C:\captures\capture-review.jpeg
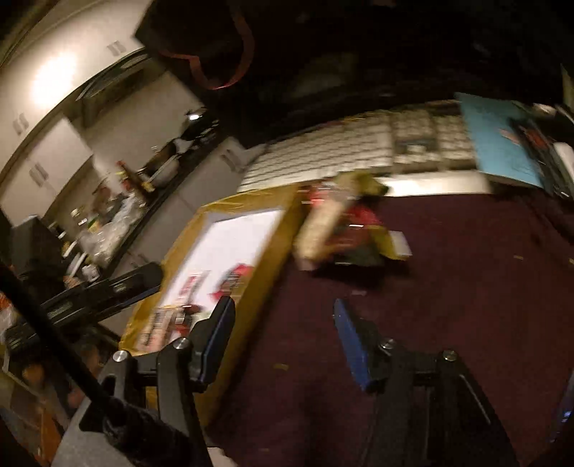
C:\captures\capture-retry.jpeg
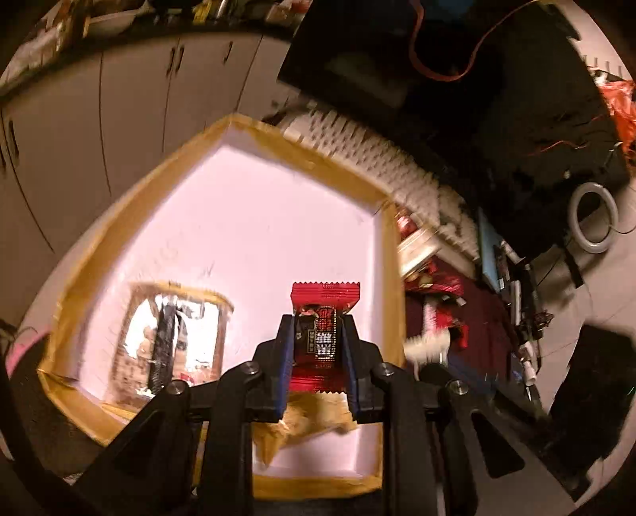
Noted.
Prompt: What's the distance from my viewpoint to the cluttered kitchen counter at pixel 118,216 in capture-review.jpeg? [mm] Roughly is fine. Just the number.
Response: 858

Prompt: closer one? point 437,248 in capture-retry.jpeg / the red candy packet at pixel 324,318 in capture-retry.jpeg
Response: red candy packet at pixel 324,318 in capture-retry.jpeg

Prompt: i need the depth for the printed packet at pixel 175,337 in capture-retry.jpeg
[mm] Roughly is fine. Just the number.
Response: 127

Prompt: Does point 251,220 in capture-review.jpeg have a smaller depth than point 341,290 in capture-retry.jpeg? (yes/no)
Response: No

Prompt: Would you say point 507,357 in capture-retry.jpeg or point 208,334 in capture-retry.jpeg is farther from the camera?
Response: point 507,357 in capture-retry.jpeg

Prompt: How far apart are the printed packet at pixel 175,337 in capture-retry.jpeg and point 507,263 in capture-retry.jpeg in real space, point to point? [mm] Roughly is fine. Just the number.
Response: 590

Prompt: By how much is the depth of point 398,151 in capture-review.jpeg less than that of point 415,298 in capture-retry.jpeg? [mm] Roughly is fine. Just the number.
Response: 42

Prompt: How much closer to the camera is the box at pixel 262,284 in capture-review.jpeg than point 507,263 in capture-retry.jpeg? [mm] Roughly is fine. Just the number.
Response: 206

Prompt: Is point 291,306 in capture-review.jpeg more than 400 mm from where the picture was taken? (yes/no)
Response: No

